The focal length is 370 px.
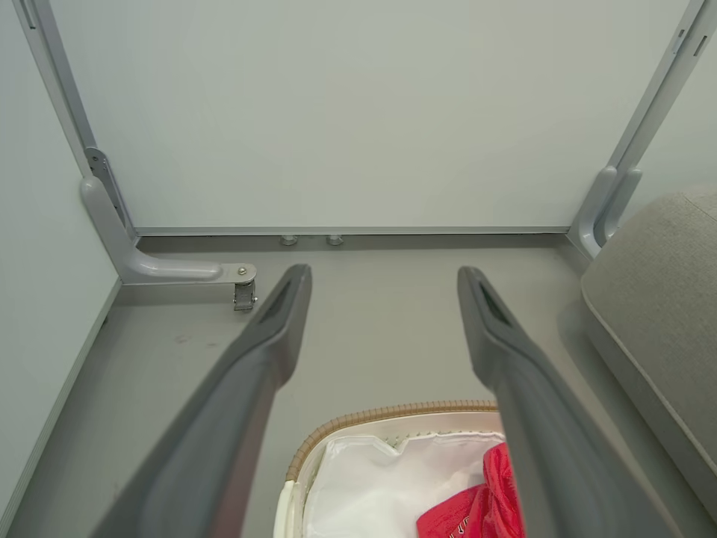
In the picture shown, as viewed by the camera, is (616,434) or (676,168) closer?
(616,434)

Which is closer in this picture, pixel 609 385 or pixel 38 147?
pixel 38 147

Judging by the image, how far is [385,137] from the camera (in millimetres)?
626

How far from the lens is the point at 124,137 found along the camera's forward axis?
570 mm

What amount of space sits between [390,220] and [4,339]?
59.7 centimetres

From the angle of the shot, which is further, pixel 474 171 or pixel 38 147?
pixel 474 171

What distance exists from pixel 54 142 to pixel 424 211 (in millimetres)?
593

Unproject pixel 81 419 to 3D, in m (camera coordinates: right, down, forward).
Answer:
(-0.382, 0.208, 0.507)

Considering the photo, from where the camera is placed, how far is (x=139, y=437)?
49.6cm

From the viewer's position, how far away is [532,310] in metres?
0.724

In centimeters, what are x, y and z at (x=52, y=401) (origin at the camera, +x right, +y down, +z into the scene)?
(-35.8, 15.6, 42.8)

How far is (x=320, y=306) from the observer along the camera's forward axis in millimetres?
685

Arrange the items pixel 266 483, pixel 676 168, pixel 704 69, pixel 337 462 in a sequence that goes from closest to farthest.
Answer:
1. pixel 337 462
2. pixel 266 483
3. pixel 704 69
4. pixel 676 168

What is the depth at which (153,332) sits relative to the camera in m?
0.620

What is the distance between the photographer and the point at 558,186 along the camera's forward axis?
741 mm

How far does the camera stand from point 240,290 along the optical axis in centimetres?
63.2

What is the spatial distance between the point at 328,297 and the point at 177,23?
1.604ft

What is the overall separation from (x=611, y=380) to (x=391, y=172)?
53.6cm

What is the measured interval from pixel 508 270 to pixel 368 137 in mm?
438

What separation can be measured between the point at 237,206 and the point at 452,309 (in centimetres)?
45.5

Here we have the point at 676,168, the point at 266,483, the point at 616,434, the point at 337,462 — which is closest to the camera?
the point at 337,462

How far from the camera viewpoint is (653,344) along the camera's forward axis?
470mm

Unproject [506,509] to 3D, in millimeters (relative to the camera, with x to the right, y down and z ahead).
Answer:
(143, 231, 343)
